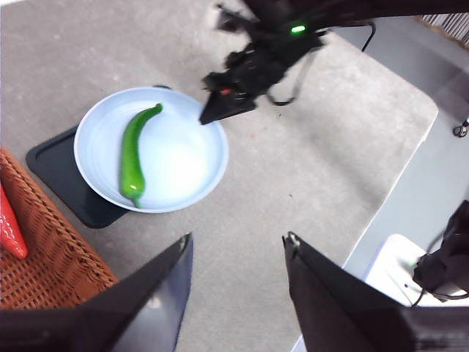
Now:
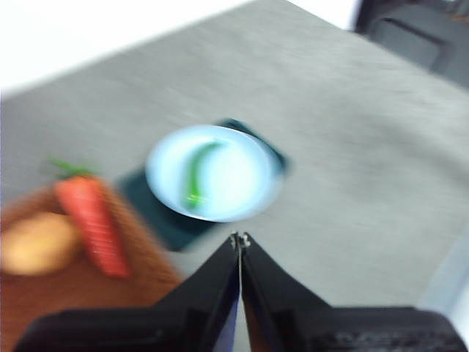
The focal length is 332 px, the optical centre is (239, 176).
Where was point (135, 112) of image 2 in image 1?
[52, 73]
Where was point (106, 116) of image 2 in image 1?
[16, 76]
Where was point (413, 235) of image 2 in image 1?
[340, 204]
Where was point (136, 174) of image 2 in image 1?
[54, 144]
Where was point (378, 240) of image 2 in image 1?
[309, 210]
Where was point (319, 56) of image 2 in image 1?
hidden
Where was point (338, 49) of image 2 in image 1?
hidden
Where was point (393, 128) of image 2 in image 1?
[325, 102]
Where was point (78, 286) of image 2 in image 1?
out of view
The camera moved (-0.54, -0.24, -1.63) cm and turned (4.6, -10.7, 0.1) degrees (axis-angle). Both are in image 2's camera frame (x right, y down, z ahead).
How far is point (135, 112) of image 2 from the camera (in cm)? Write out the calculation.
Match in image 1: (52, 73)
Lens distortion: small
With the camera's turn undone = (52, 73) rotated by (-4.6, 10.7, -0.1) degrees = (129, 109)
Disparity in x = 129 - 135 = -6 px, too small to triangulate
Depth by eye ~ 65.6 cm
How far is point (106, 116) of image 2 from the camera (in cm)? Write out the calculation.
Match in image 1: (16, 76)
Lens distortion: small
With the camera's turn undone = (16, 76) rotated by (-4.6, 10.7, -0.1) degrees = (100, 113)
Disparity in x = 100 - 106 = -6 px, too small to triangulate
Depth by eye ~ 64.2 cm
